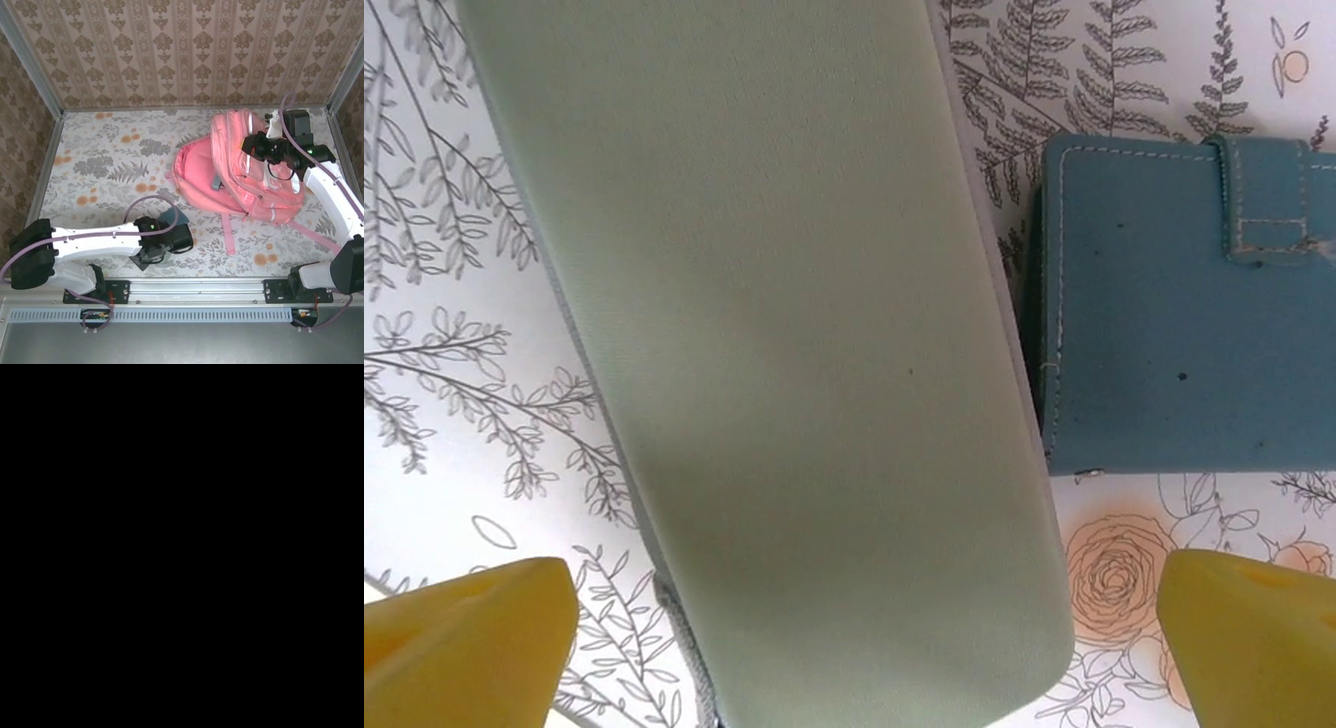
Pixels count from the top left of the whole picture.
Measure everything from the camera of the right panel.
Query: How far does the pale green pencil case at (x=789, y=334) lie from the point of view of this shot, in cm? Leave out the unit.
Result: 9.5
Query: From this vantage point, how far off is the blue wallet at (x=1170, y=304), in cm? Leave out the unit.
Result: 13.1
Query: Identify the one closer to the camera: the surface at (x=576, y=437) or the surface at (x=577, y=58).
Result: surface at (x=577, y=58)
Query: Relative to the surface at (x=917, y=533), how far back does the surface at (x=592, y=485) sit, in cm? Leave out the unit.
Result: 3.5
